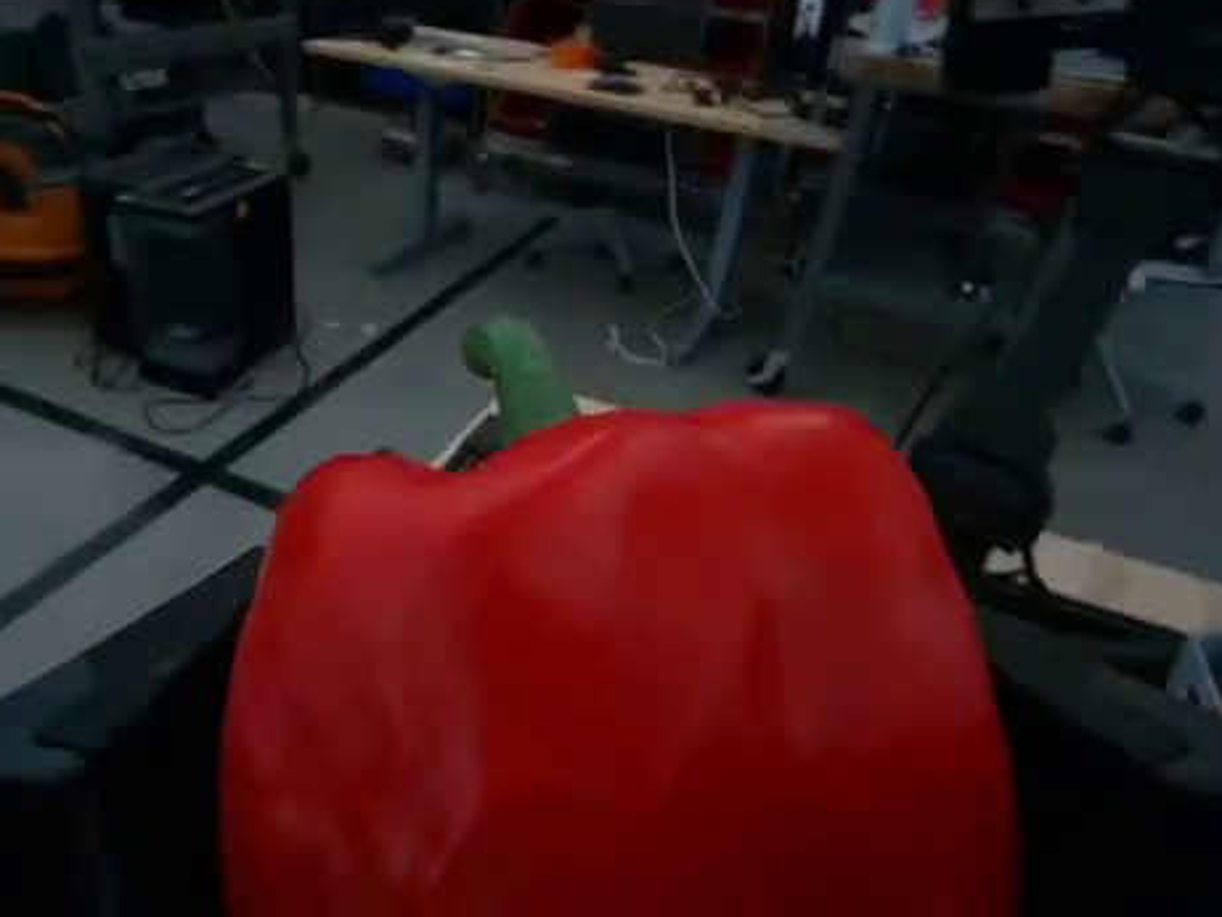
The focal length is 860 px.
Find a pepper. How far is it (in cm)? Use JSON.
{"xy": [613, 701], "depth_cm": 6.4}
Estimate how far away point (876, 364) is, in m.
2.734
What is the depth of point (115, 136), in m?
2.988
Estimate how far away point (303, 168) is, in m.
3.865
